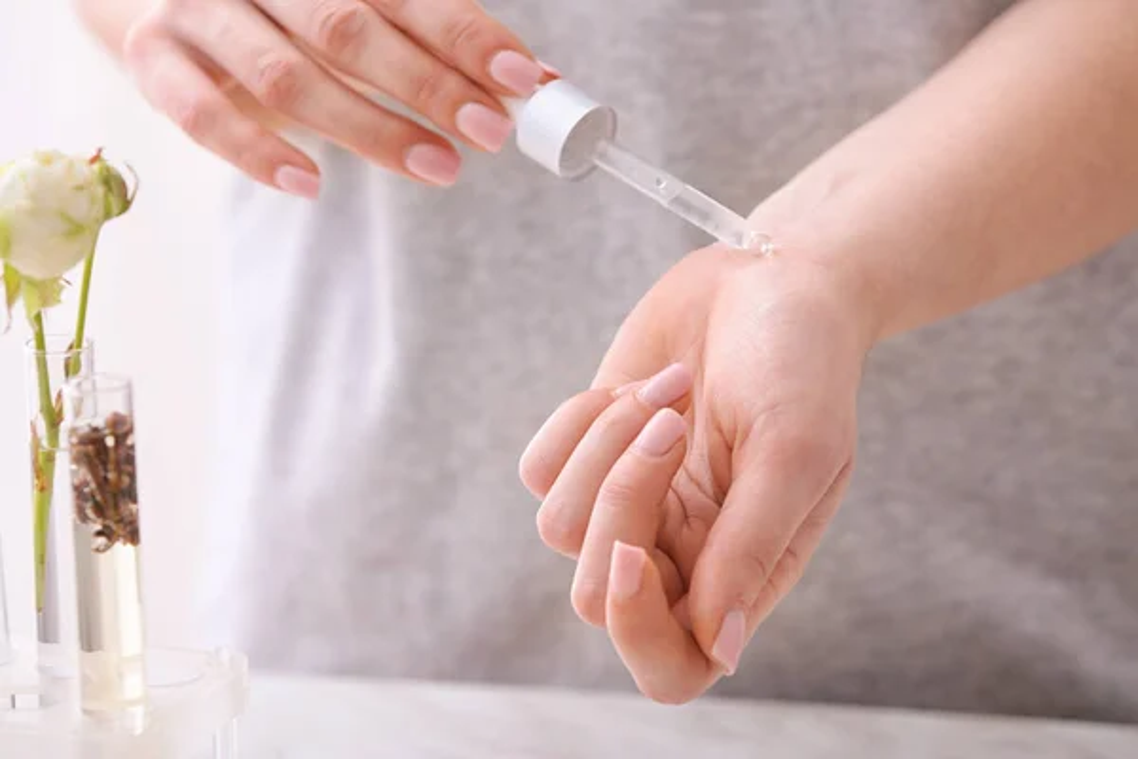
the glass pipette tube located at 679,198 width (cm): 0.8
the white dropper cap located at 562,128 aperture needed (cm): 2.1
the green stem located at 44,458 width, estimated (cm): 0.4
